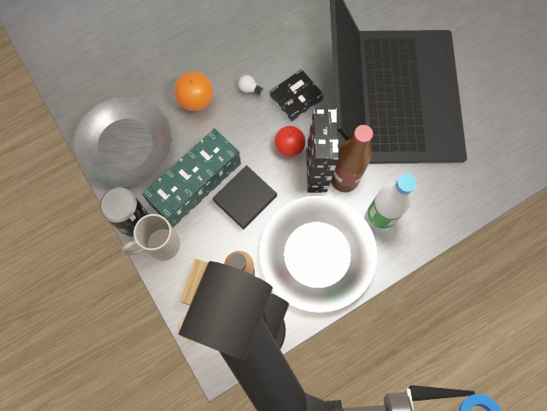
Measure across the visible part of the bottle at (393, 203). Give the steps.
True span ~ 5.8 cm
Edges: (379, 191), (404, 213)
Span in pixels = sqrt((404 - 379)**2 + (213 - 191)**2) = 33 px
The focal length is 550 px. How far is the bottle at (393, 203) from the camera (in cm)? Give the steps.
Distance from the camera = focal length * true span / span in pixels = 550 * 5.8 / 33 = 96.7 cm
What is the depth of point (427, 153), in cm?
113.0
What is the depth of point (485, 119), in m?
1.165
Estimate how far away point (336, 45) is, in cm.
100.3
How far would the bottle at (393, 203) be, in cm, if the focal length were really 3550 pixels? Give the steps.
Distance from the camera = focal length * true span / span in pixels = 3550 * 5.8 / 33 = 623.9 cm
